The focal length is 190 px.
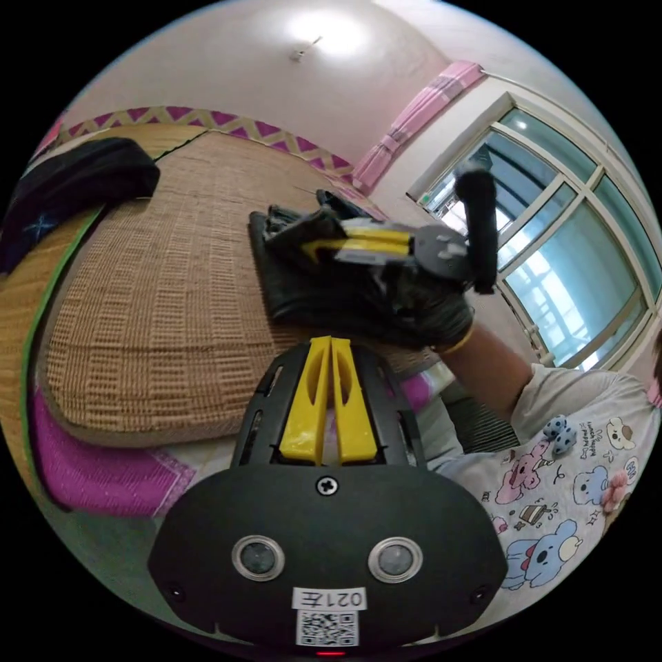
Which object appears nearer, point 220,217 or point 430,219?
point 220,217

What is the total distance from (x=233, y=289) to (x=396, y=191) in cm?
244.0

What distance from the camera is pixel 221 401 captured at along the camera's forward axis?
18.4 centimetres

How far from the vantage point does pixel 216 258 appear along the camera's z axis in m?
0.28

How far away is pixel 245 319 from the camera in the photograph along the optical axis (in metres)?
0.26

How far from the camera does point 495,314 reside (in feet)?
4.27

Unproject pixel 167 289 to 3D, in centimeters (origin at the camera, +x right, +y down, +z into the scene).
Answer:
(-22.8, -6.3, 20.3)

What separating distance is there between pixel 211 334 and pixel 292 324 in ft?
0.40

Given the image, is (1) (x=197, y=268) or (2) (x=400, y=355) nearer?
(1) (x=197, y=268)

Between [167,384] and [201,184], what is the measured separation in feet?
1.92

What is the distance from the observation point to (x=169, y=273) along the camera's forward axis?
0.702 feet

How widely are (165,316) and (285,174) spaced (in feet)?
3.63

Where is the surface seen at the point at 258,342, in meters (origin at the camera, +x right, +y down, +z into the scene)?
(-0.102, 0.008, 0.249)

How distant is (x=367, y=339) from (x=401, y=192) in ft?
7.55

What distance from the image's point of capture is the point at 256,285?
0.30m

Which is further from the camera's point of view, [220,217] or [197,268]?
[220,217]

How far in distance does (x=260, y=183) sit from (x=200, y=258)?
56.8 centimetres

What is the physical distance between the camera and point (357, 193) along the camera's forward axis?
193.7cm

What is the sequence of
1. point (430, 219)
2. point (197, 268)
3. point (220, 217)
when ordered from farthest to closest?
point (430, 219) → point (220, 217) → point (197, 268)

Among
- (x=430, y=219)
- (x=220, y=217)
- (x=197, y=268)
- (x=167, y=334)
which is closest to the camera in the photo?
(x=167, y=334)

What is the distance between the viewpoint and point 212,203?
1.171 feet

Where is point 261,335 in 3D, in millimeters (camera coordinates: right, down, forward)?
(-102, -1, 258)

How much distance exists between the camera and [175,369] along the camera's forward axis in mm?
168
